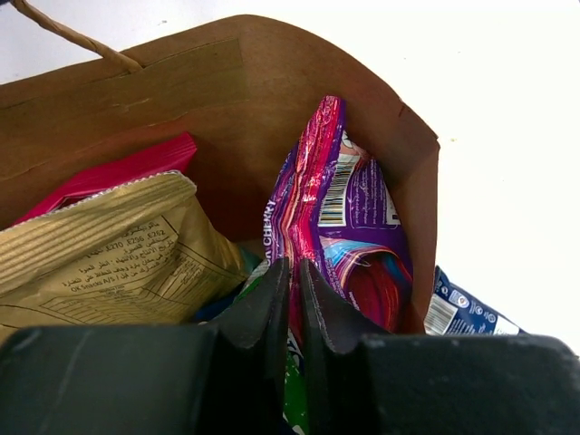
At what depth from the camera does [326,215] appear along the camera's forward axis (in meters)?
0.16

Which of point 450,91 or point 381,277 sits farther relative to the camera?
point 450,91

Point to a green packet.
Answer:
(294, 399)

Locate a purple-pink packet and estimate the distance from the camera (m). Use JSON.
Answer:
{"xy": [353, 208], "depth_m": 0.161}

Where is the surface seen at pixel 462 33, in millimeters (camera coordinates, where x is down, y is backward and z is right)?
(-217, -403, 189)

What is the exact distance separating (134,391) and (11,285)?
0.323 feet

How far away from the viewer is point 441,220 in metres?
0.38

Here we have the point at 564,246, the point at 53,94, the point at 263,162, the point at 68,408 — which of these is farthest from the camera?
the point at 564,246

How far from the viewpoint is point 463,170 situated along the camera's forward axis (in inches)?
15.25

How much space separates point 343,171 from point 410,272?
5.5cm

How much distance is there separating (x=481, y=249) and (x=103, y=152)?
0.36 metres

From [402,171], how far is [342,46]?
11.66 inches

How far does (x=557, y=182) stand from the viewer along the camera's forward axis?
15.34 inches

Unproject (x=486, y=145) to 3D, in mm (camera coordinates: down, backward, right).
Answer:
(-86, -391, 209)

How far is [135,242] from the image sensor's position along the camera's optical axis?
12.9cm

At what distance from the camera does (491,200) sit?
385 millimetres

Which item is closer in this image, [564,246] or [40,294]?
[40,294]

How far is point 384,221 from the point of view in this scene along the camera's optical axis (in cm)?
16.6

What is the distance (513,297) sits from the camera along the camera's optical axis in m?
0.38

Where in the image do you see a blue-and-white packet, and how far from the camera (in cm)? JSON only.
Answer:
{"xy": [467, 309], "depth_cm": 33.9}
